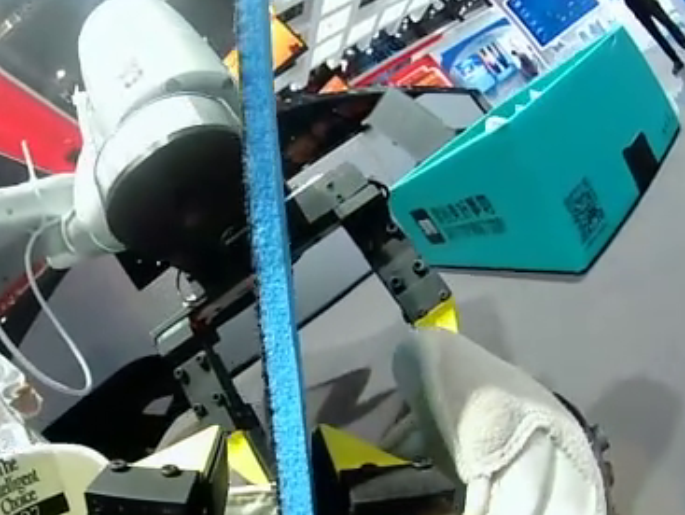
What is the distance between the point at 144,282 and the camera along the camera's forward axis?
245.6 centimetres

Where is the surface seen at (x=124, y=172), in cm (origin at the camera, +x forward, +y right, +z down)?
(11.9, -7.4, -3.1)

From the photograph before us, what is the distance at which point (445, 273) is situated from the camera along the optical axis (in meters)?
0.563

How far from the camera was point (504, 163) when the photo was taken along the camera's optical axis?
1.006ft

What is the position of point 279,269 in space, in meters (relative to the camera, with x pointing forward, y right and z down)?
(0.075, -0.012, 0.002)

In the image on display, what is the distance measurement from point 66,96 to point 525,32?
786.9 cm

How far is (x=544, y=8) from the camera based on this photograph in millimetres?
4909

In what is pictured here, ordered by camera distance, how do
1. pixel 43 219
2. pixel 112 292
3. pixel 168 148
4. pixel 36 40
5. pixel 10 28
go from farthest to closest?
1. pixel 36 40
2. pixel 10 28
3. pixel 112 292
4. pixel 43 219
5. pixel 168 148

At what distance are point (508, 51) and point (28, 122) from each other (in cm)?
809.2

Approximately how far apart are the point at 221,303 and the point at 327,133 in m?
2.662

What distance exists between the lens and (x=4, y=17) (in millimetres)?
2949

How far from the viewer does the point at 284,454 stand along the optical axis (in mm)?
69

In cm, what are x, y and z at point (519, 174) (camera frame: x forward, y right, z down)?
(29.9, 14.8, -6.9)

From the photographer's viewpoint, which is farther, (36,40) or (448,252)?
(36,40)

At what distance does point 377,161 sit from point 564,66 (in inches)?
89.21

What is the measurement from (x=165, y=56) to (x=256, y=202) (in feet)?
0.614

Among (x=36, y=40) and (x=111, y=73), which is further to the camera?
(x=36, y=40)

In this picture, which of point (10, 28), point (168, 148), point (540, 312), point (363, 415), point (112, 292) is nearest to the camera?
point (168, 148)

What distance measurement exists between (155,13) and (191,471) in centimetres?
29.9

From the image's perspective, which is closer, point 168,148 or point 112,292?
point 168,148

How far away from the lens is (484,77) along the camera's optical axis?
6.299m

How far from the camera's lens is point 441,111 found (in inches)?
109.92

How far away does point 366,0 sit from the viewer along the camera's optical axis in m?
6.479
